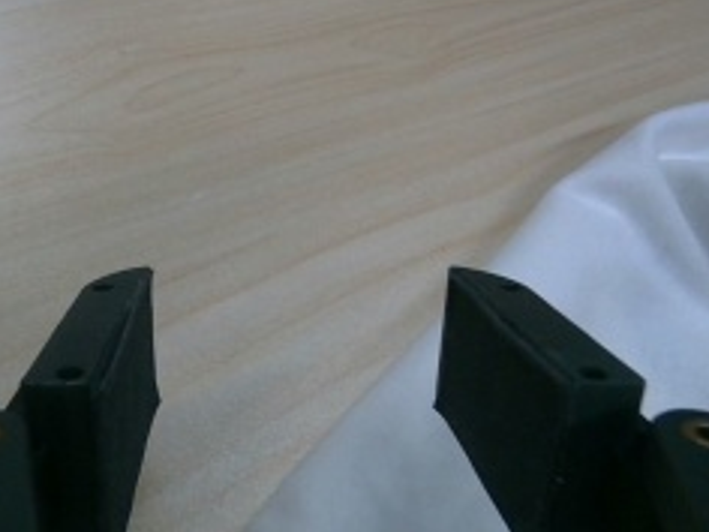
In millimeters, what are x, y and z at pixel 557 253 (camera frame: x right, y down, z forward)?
(44, -3, 155)

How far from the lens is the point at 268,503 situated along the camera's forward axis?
0.368ft

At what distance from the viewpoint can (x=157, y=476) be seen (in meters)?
0.12

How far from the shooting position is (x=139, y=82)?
175 millimetres

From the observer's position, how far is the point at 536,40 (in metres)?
0.23

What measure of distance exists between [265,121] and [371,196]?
0.119 ft

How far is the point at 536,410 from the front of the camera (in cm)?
7.7

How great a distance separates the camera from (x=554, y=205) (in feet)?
0.54

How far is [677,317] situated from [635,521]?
103mm

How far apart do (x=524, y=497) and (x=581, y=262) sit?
0.287 feet

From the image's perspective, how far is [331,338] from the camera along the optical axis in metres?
0.14

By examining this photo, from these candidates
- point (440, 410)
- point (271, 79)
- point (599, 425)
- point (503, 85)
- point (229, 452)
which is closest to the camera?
point (599, 425)

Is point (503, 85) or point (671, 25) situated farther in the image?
point (671, 25)

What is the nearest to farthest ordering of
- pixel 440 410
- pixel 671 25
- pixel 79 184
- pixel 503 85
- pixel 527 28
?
pixel 440 410, pixel 79 184, pixel 503 85, pixel 527 28, pixel 671 25

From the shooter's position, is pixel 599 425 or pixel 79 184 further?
pixel 79 184

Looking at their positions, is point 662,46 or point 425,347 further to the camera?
point 662,46

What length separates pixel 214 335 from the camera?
138 mm

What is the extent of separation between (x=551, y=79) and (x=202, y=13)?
0.370 feet

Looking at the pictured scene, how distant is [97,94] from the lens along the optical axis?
0.555ft

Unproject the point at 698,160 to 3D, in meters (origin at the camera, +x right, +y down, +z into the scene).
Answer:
(0.087, -0.027, 0.183)

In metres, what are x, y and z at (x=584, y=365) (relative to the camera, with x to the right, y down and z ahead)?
(0.024, 0.011, 0.075)

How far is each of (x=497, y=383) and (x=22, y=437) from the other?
56 millimetres

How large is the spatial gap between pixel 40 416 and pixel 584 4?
0.805ft
